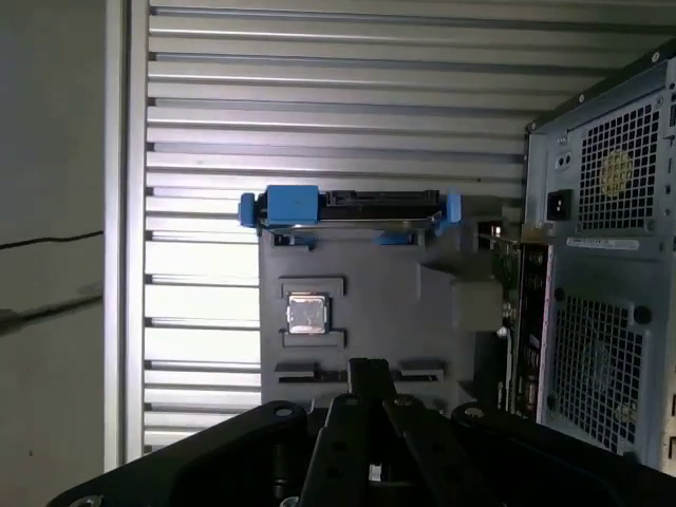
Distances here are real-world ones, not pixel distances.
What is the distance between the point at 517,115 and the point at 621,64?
0.340ft

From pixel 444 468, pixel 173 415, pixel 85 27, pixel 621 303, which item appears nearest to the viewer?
pixel 444 468

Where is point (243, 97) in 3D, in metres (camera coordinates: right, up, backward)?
(-0.085, 0.143, -0.370)

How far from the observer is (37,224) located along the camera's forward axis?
1164 mm

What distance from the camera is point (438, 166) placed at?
1.227 ft

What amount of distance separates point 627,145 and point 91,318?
1291 millimetres

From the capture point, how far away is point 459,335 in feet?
1.220

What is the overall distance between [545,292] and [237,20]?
34.7 centimetres

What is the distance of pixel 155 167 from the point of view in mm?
373

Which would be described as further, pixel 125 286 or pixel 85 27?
pixel 85 27

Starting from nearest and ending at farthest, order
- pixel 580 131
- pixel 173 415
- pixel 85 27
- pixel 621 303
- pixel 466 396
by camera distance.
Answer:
pixel 621 303, pixel 580 131, pixel 466 396, pixel 173 415, pixel 85 27

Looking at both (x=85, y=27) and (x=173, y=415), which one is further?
(x=85, y=27)

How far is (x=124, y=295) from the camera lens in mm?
377

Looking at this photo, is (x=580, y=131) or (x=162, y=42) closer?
(x=580, y=131)

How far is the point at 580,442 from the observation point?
0.298 feet

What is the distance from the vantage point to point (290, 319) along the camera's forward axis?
1.178 feet

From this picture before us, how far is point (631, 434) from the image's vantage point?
0.230 metres

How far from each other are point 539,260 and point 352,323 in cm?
16.5

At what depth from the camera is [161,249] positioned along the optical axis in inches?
14.76

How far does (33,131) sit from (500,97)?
1.286 metres

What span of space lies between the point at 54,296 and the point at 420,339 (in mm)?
1190

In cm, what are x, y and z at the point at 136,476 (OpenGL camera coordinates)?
(-3.8, -4.1, -7.8)

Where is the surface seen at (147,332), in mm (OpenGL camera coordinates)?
(-174, -67, -378)
